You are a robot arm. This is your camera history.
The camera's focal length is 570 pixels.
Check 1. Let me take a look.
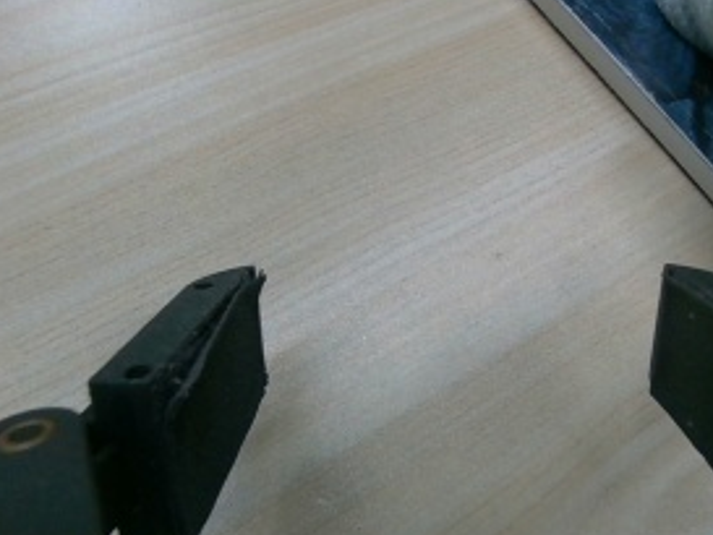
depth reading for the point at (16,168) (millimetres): 138
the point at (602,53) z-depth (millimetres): 142
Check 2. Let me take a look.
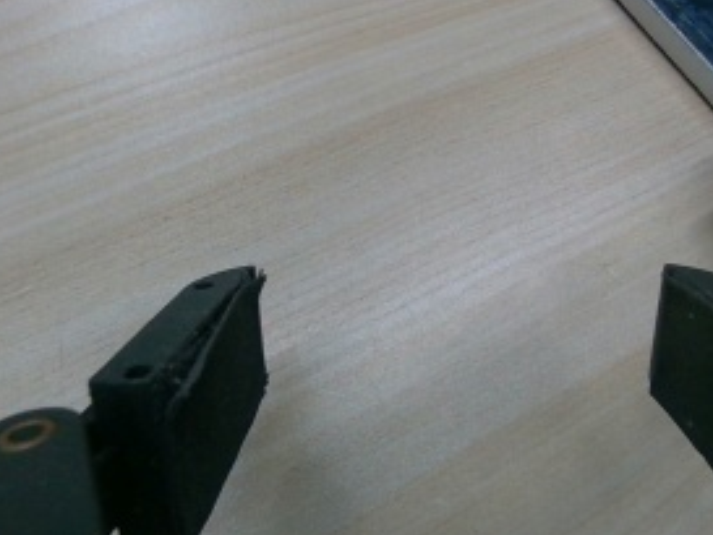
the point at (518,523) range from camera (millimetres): 104
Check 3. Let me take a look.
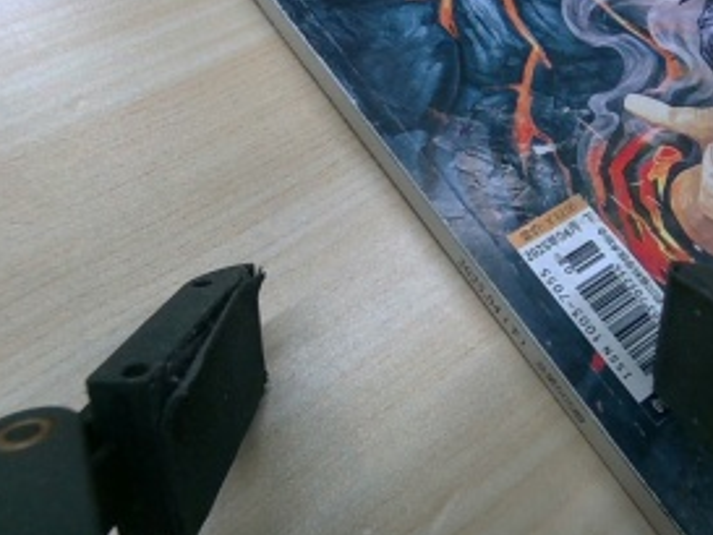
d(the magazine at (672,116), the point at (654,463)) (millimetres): 79
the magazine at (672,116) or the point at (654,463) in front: point at (654,463)
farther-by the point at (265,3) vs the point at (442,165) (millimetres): 23
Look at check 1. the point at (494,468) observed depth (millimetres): 108
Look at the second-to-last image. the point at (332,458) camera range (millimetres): 110
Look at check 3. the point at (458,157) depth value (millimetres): 116
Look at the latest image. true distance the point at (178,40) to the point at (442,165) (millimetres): 73
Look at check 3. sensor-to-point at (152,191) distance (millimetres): 121
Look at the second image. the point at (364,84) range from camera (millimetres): 148
